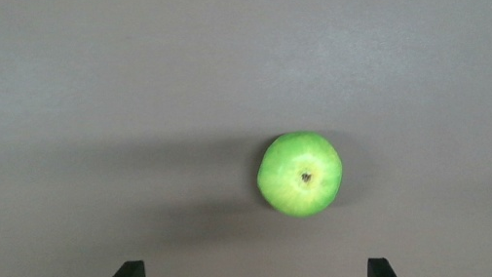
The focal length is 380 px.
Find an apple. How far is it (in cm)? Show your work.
Location: (300, 174)
Endpoints: (286, 214), (315, 133)
Span in the image = sqrt((315 - 286)^2 + (214 - 133)^2) = 86 px
True span ≈ 7.9 cm
Distance from the camera = focal length * true span / span in the image = 380 * 7.9 / 86 = 34.9 cm
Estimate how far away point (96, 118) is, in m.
0.385
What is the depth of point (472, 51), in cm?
37.6
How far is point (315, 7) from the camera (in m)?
0.373
